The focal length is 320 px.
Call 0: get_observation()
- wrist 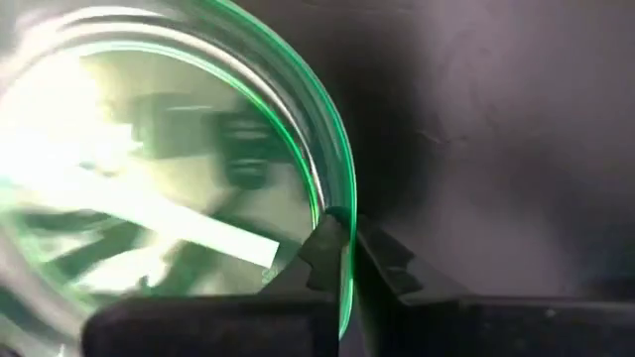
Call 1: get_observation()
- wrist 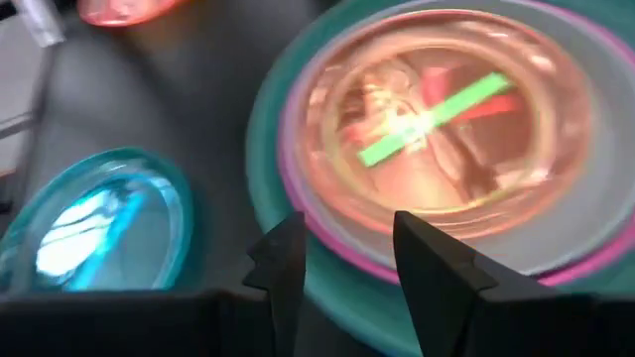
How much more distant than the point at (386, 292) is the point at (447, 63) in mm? About 61 mm.
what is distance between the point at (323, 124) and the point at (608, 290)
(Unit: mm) About 157 mm.
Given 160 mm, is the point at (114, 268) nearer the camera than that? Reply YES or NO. NO.
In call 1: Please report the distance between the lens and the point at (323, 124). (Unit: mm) About 204 mm.
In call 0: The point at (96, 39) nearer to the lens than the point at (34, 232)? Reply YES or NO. YES.
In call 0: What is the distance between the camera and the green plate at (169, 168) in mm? About 113 mm.
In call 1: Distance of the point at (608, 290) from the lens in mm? About 127 mm.
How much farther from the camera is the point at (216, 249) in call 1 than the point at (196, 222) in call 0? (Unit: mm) 103 mm.
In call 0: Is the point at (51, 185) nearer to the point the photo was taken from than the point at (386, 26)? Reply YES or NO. NO.
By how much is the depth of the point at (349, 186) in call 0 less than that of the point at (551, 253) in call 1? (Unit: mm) 32 mm.
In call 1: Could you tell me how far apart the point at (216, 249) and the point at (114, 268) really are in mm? About 80 mm.
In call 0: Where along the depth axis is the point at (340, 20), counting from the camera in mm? About 88 mm.
